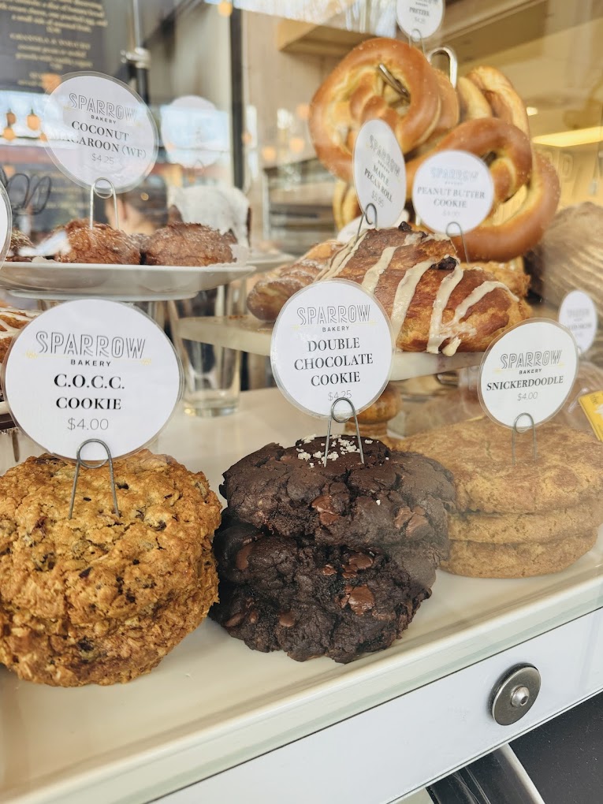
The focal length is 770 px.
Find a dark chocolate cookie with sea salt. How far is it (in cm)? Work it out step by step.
Location: (340, 493)
Edge pixels: (222, 485), (452, 500)
Size in the image = sqrt((452 - 222)^2 + (500 - 485)^2) = 230 px
Real size: about 10.4 cm
Distance from the camera = focal length * real size / size in the image = 770 * 10.4 / 230 = 34.8 cm
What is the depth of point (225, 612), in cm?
34.9
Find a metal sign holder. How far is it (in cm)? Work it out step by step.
Location: (93, 467)
Edge pixels: (70, 519), (94, 438)
Size in the image = sqrt((94 - 70)^2 + (519 - 438)^2) = 84 px
Real size: about 3.6 cm
Distance from the camera = focal length * real size / size in the image = 770 * 3.6 / 84 = 33.0 cm
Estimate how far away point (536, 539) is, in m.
0.390
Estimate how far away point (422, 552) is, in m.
0.349
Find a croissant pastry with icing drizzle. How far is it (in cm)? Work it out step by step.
Location: (427, 291)
Edge pixels: (342, 249), (506, 328)
Size in the image = sqrt((506 - 342)^2 + (328 - 249)^2) = 182 px
Real size: about 10.1 cm
Distance from the camera = focal length * real size / size in the image = 770 * 10.1 / 182 = 42.7 cm
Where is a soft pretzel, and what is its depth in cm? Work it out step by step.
Location: (373, 101)
Edge pixels: (314, 143), (428, 62)
Size in the image = sqrt((428 - 314)^2 + (143 - 62)^2) = 140 px
Real size: about 10.1 cm
Distance from the camera = focal length * real size / size in the image = 770 * 10.1 / 140 = 55.5 cm
